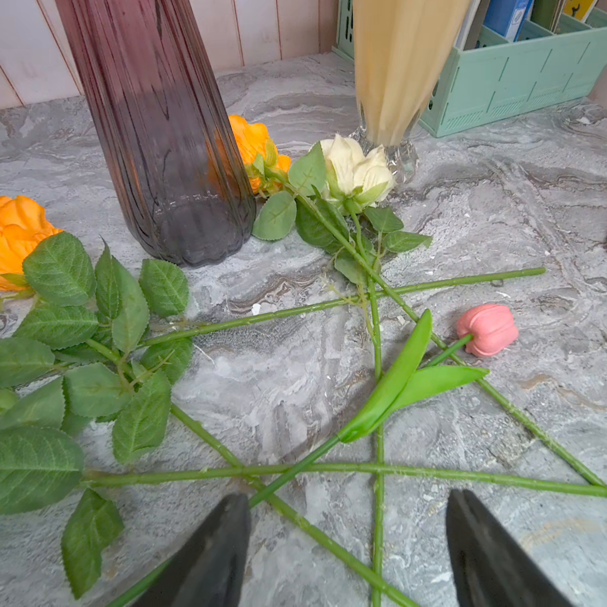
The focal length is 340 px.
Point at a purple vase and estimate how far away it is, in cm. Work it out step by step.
Position in the image: (165, 132)
Opposite edges: (99, 143), (223, 103)
Size in pixels = sqrt((223 - 99)**2 + (143 - 103)**2) = 130 px
Real size ~ 8.0 cm
Depth = focal length * real size / size in pixels = 340 * 8.0 / 130 = 20.9 cm
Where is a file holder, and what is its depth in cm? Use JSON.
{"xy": [516, 84], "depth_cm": 43.8}
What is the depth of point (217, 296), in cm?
27.2
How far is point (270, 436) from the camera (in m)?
0.220
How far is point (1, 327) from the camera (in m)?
0.243
